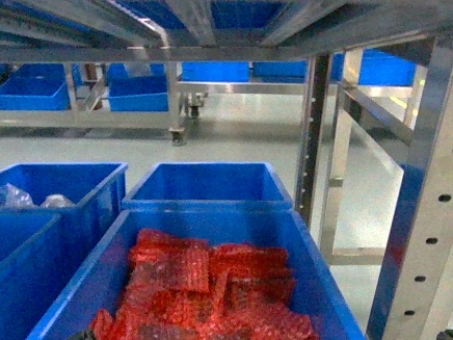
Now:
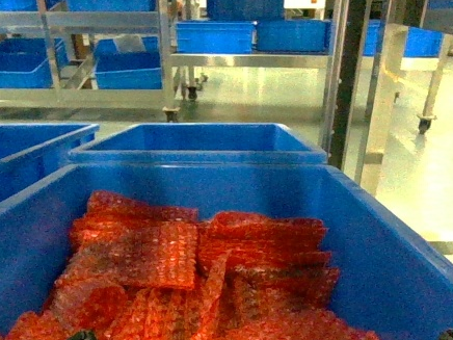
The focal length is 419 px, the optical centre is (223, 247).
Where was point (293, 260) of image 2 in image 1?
[267, 274]
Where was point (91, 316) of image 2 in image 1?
[153, 307]
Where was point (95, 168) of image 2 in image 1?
[140, 213]
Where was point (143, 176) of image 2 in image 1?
[172, 217]
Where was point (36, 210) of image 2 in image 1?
[115, 245]
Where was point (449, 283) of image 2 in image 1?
[328, 290]
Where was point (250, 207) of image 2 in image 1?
[243, 238]
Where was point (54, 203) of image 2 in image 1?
[121, 239]
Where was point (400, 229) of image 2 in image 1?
[319, 260]
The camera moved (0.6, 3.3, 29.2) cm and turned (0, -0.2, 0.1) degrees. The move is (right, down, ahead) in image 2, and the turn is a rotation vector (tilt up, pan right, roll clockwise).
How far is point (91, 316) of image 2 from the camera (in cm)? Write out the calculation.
Same point in image 1: (153, 307)
Lens distortion: small
Without the rotation = (153, 307) rotated by (0, 0.2, -0.1) degrees = (155, 307)
Shift in x = 155 - 91 = 64 px
Pixels from centre = 155 - 223 = -68 px
Depth = (focal length * move right - pixels from centre * move ahead) / shift = (419 * 0.6 - (-68) * 29.2) / 64 = (251.4 - (-1985.6)) / 64 = 2237 / 64 = 35.0 cm
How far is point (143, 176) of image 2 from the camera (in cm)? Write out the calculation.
Same point in image 1: (172, 217)
Lens distortion: small
Without the rotation = (172, 217) rotated by (0, 0.2, -0.1) degrees = (173, 217)
Shift in y = 217 - 176 = 41 px
Pixels from centre = 217 - 247 = -30 px
Depth = (focal length * move down - pixels from centre * move ahead) / shift = (419 * 3.3 - (-30) * 29.2) / 41 = (1382.7 - (-876)) / 41 = 2258.7 / 41 = 55.1 cm
